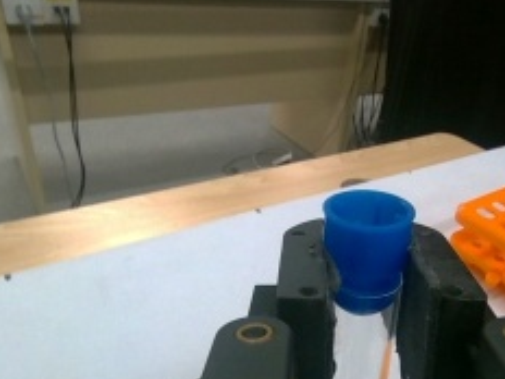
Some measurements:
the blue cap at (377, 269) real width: 1.6 cm
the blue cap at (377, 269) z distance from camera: 9.6 cm
